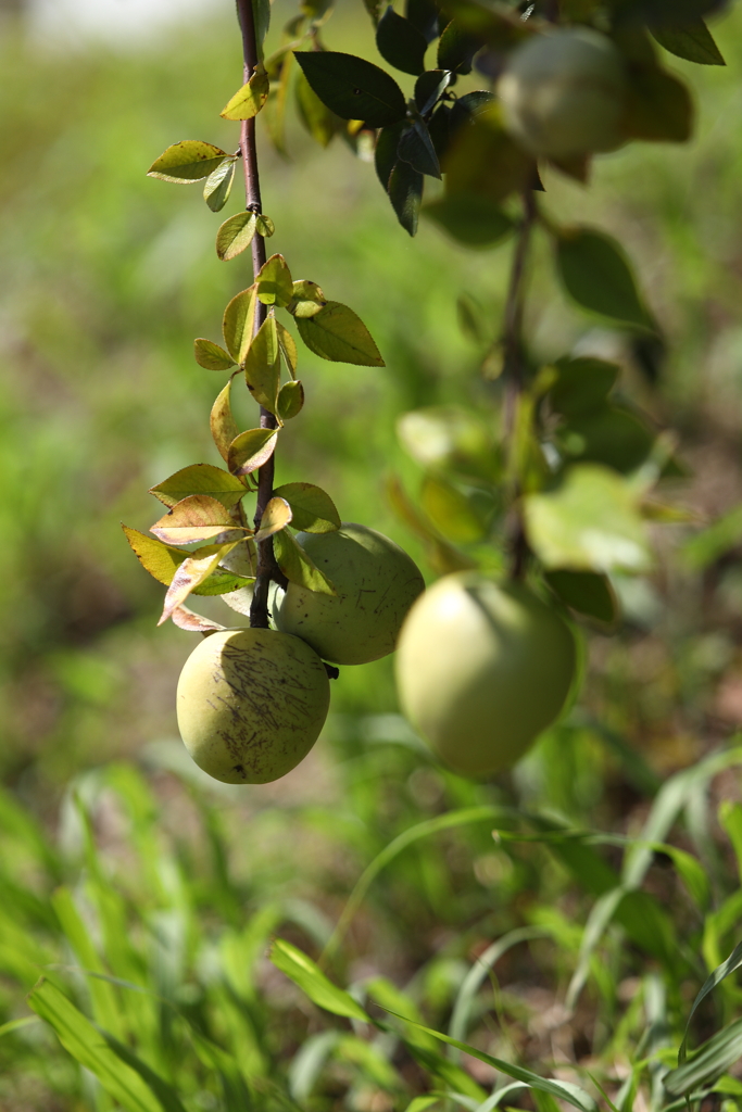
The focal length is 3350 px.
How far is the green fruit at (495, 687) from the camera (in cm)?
101.8
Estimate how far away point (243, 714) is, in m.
1.07
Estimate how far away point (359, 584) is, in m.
1.08
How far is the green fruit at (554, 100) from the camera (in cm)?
97.1
